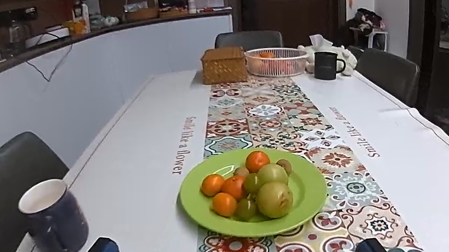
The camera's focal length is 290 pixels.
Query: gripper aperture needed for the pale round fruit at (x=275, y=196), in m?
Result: 0.048 m
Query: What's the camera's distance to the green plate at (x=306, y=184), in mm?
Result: 435 mm
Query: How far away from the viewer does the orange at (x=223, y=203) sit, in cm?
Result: 38.3 cm
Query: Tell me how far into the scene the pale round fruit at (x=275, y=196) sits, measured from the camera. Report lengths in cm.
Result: 36.2 cm
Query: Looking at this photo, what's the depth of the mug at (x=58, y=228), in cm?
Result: 31.3 cm
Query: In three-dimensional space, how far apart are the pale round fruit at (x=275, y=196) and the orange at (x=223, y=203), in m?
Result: 0.072 m
